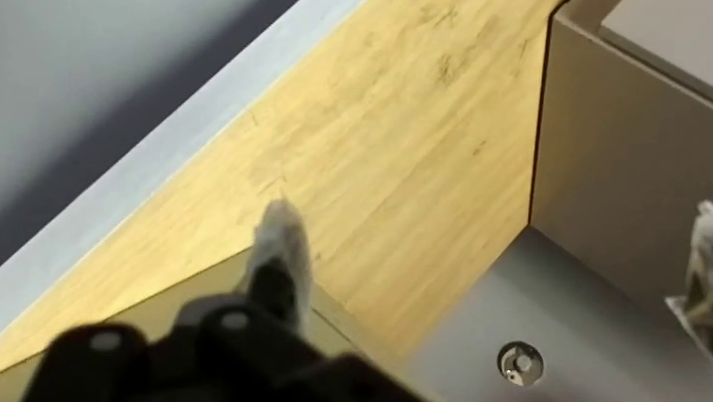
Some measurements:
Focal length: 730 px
**If I'm looking through this camera, how far away is point x=234, y=78? Tell me briefly.**
About 356 millimeters.

**Depth reading at point x=667, y=312? Tell me briefly.**
About 878 millimeters.

**Say the depth of point x=313, y=369. Answer in a sentence.**
It's about 97 millimeters away.

**Depth estimate for point x=398, y=77, please. Answer in a sentence.**
That's 448 millimeters.

**Which one is more distant from the lens: point x=157, y=373 or point x=150, y=196? Answer in a sentence.**
Point x=150, y=196 is the more distant one.

**What's the depth of point x=598, y=225 in this frame? Tell me briefly.**
810 millimeters.

**How far are point x=598, y=225 and point x=667, y=312 from each other? Answer in a sentence.**
My estimate is 164 millimeters.

**what's the real distance point x=157, y=373 to point x=150, y=196
Tell me briefly.**
Roughly 252 millimeters.

